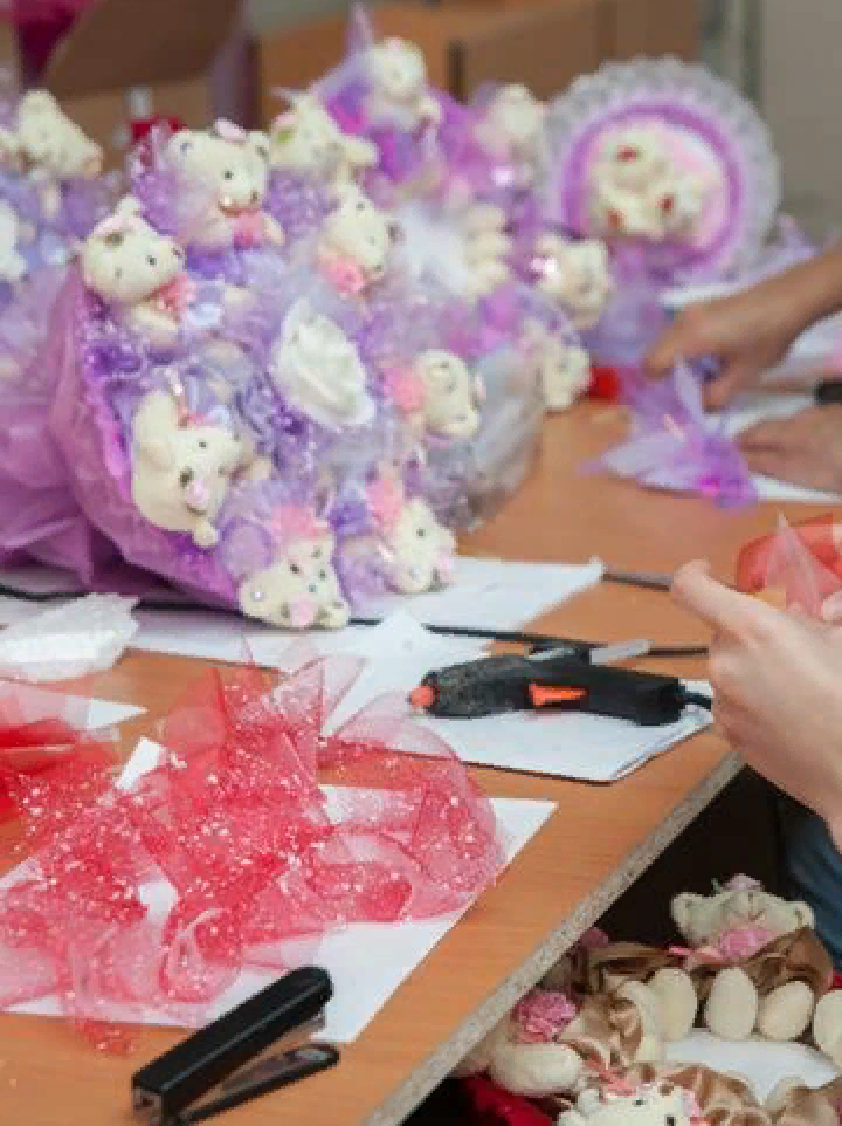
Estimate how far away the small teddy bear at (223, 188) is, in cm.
153.7
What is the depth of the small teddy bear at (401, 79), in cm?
193.7
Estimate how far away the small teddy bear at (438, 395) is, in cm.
168.1
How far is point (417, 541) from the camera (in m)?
1.623
